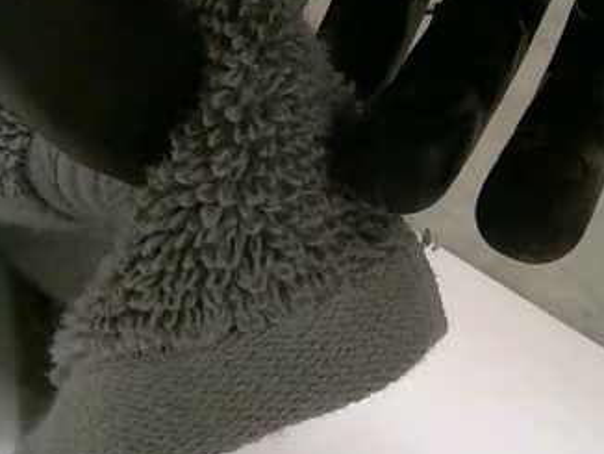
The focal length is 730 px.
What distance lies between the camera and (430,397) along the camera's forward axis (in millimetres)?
390

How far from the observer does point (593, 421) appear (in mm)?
464

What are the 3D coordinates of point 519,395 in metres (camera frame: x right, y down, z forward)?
(0.135, 0.105, 0.448)

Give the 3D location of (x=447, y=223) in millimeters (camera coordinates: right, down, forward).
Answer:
(131, -3, 658)

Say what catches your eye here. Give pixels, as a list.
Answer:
- towel [239, 293]

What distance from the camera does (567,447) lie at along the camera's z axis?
0.412m

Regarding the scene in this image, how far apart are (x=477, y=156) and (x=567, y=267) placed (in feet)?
0.406

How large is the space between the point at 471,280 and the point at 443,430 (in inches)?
10.64

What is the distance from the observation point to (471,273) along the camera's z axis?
0.635 metres

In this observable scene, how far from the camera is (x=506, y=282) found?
647 mm

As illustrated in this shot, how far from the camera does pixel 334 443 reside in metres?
0.311

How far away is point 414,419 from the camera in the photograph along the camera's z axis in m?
0.359

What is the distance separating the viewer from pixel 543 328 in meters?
0.589

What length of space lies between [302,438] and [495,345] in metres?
0.242
